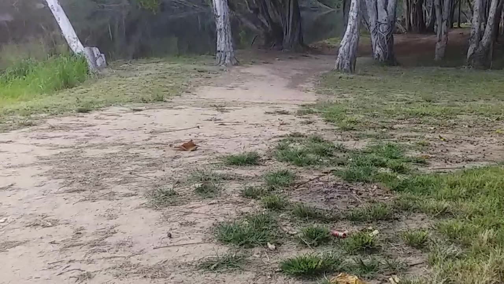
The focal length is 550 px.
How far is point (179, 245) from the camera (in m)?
2.791
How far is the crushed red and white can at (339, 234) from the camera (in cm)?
283.0
